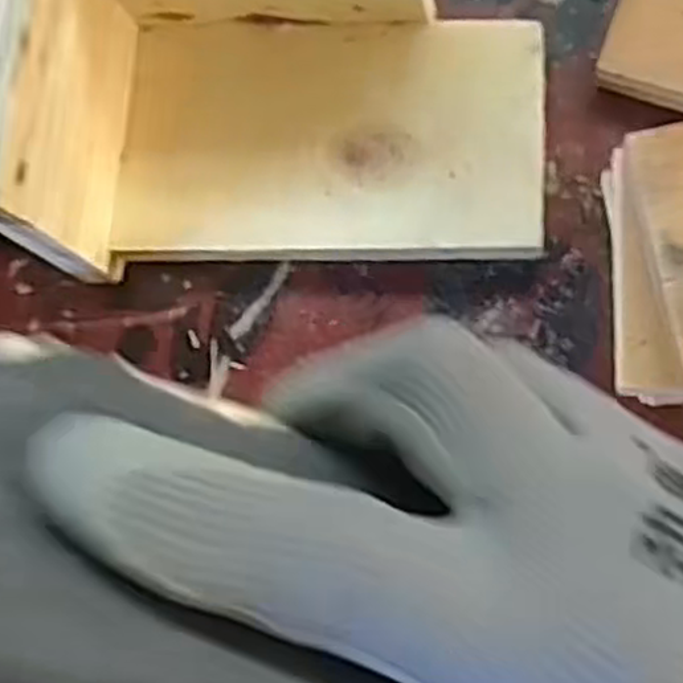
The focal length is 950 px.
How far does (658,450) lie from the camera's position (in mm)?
185

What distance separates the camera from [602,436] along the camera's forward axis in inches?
6.98

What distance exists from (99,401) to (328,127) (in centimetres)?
23.4

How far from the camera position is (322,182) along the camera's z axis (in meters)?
0.397

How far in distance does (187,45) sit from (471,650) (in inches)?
13.31

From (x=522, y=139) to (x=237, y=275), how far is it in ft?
0.429

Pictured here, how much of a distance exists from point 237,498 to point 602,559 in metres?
0.058

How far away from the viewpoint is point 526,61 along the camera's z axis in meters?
0.387

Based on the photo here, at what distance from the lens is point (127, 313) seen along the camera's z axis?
0.419 meters

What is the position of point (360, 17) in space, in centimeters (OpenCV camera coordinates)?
(0.8, -13.8, 40.2)

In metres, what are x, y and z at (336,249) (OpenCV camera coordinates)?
(-0.001, -0.038, 0.394)

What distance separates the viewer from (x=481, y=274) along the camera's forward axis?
39.1cm

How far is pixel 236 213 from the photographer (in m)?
0.400

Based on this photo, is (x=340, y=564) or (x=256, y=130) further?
(x=256, y=130)

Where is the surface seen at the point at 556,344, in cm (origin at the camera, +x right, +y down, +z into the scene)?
(8.7, 0.1, 37.8)

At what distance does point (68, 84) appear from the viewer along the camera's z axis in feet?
1.225

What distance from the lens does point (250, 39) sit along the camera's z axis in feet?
1.361

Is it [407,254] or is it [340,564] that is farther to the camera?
[407,254]

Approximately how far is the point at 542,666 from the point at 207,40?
13.39 inches

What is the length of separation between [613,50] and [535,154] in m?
0.057
